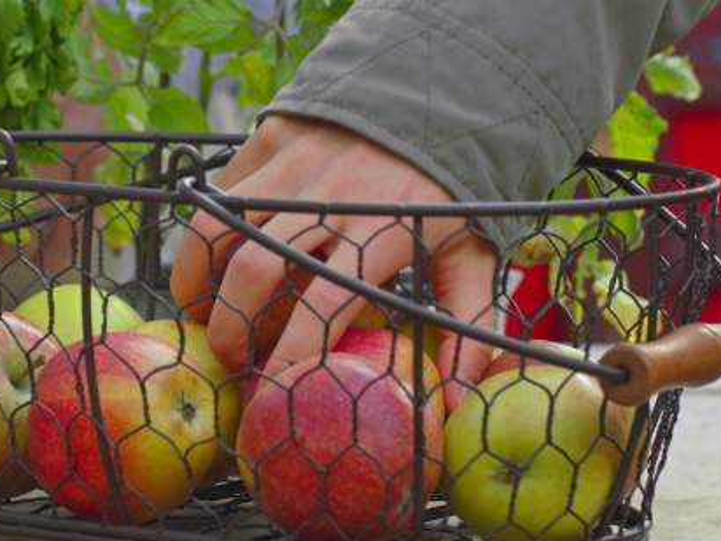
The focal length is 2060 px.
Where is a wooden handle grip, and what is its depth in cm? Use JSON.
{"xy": [695, 354], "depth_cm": 76.4}
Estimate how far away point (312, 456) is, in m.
0.782
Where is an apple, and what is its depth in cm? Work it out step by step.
Position in the image: (336, 452)
Edges: (252, 400), (424, 505)
Apparent span = √((424 − 252)² + (505 − 400)²) = 202 px
True span ≈ 7.7 cm
Depth = focal length × true span / apparent span = 2060 × 7.7 / 202 = 78.5 cm
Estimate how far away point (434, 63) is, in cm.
86.0
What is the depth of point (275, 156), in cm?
88.1
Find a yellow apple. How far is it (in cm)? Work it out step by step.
Position in the image: (532, 456)
Edges: (468, 526), (597, 382)
Apparent span = √((597 − 468)² + (526 − 382)²) = 193 px
True span ≈ 7.5 cm
Depth = focal length × true span / apparent span = 2060 × 7.5 / 193 = 80.1 cm
